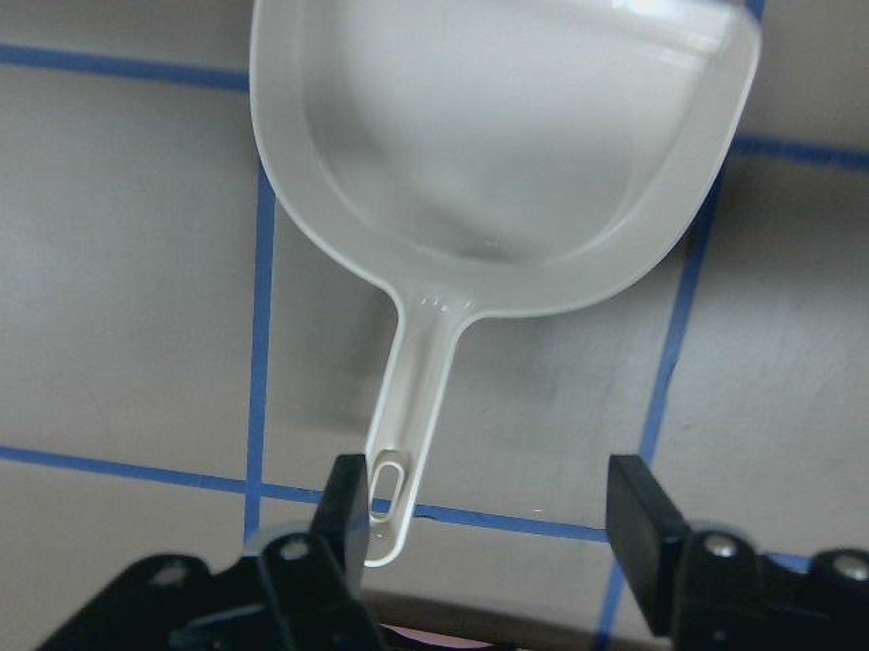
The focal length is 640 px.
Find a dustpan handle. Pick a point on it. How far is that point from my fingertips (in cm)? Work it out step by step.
Where the fingertips would meet: at (491, 477), depth: about 15.9 cm
Dustpan handle: at (432, 322), depth: about 29.8 cm
Ahead = object depth - fingertip depth = 29.8 - 15.9 = 13.9 cm
Right of the fingertips: about -1.8 cm
Down from the fingertips: about -3.9 cm
Straight-line distance = sqrt(ahead^2 + right^2 + down^2) = sqrt(13.9^2 + (-1.8)^2 + (-3.9)^2) = 14.5 cm
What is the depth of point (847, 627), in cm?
9.5
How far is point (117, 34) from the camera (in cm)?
32.7
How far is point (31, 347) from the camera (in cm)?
37.8
